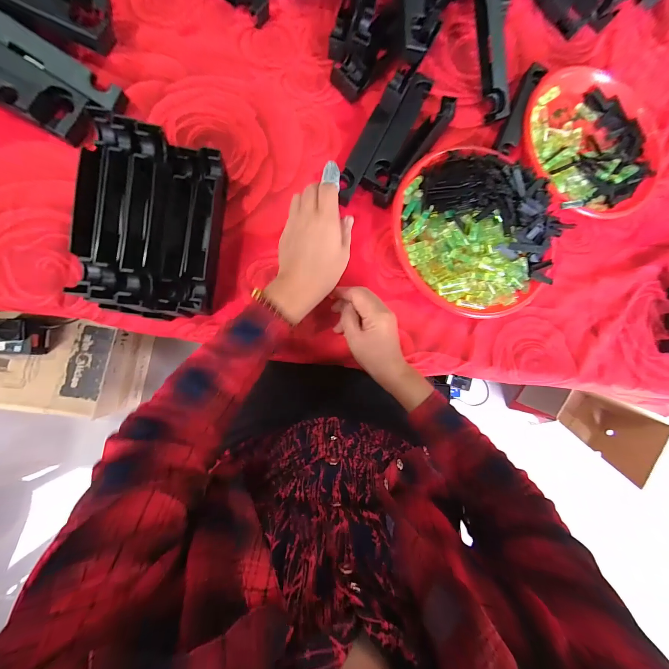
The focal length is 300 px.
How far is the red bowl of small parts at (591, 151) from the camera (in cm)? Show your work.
Edge pixels: (593, 68), (594, 218)
True span ≈ 25.1 cm
Span in the image = sqrt((594 - 593)^2 + (218 - 68)^2) = 150 px
Depth = focal length * true span / span in the image = 300 * 25.1 / 150 = 50.2 cm
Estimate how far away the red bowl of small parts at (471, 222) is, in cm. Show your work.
Edge pixels: (393, 225), (571, 225)
True span ≈ 25.9 cm
Span in the image = 571 - 393 = 178 px
Depth = focal length * true span / span in the image = 300 * 25.9 / 178 = 43.7 cm
